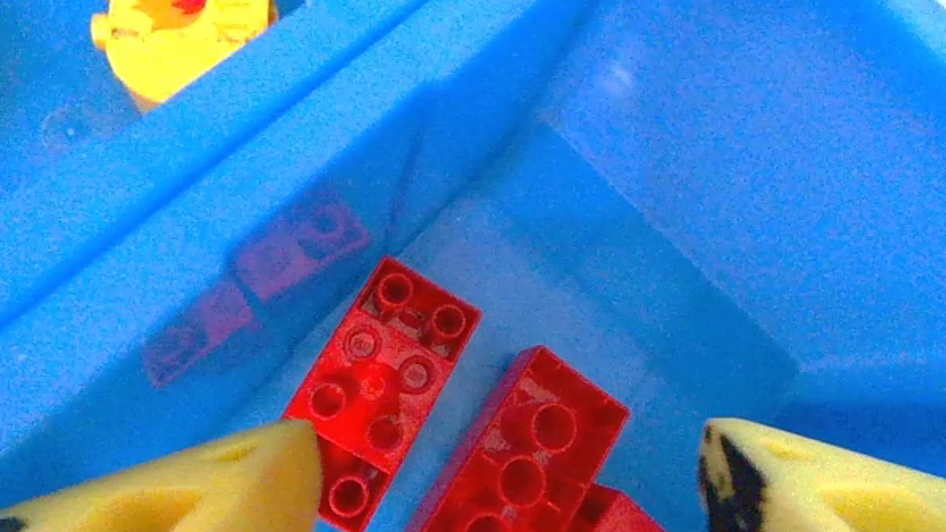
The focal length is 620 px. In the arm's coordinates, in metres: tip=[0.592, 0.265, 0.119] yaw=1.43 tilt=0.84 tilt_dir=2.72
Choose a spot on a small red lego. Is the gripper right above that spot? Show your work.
Small red lego: at (368, 395)
Spot straight below the gripper: (415, 448)
Gap right in the image ≈ -0.015 m
Gap up in the image ≈ 0.014 m
Image right, in the arm's axes = (cos(yaw), sin(yaw)) = (cos(1.43), sin(1.43)) = (0.140, 0.990)
Image up, in the arm's axes = (-sin(yaw), cos(yaw)) = (-0.990, 0.140)
Move = gap right · image right + gap up · image up = -0.015 · (0.140, 0.990) + 0.014 · (-0.990, 0.140) = (-0.016, -0.013) m
New position = tip + move = (0.592, 0.265) + (-0.016, -0.013) = (0.576, 0.252) m
Length of the move = √((-0.016)² + (-0.013)²) = 0.021 m
Lined up (within 0.02 m)? 0.021 ≥ 0.02, so no
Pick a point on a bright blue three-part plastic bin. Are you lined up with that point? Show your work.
Bright blue three-part plastic bin: at (621, 86)
Spot straight below the gripper: (415, 448)
Gap right in the image ≈ 0.045 m
Gap up in the image ≈ 0.093 m
Image right, in the arm's axes = (cos(yaw), sin(yaw)) = (cos(1.43), sin(1.43)) = (0.140, 0.990)
Image up, in the arm's axes = (-sin(yaw), cos(yaw)) = (-0.990, 0.140)
Move = gap right · image right + gap up · image up = 0.045 · (0.140, 0.990) + 0.093 · (-0.990, 0.140) = (-0.086, 0.058) m
New position = tip + move = (0.592, 0.265) + (-0.086, 0.058) = (0.506, 0.323) m
Length of the move = √((-0.086)² + 0.058²) = 0.104 m
Lined up (within 0.02 m)? 0.104 ≥ 0.02, so no
